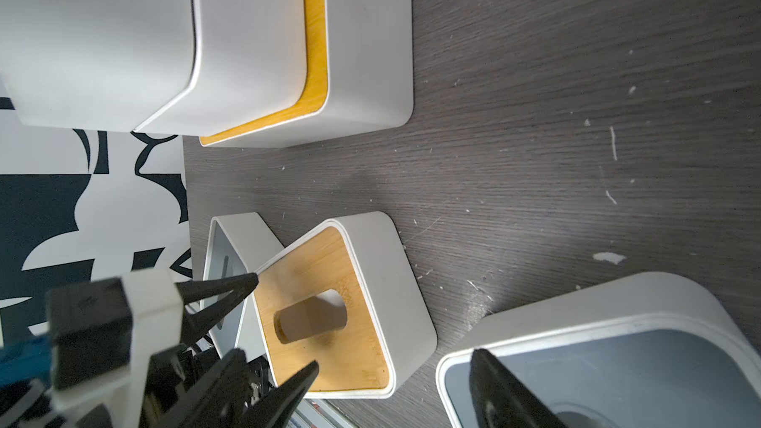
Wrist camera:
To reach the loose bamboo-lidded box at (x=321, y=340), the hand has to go left.
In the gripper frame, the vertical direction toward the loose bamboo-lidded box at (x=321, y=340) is down.
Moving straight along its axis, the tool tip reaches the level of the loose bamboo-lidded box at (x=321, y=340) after 0.099 meters.
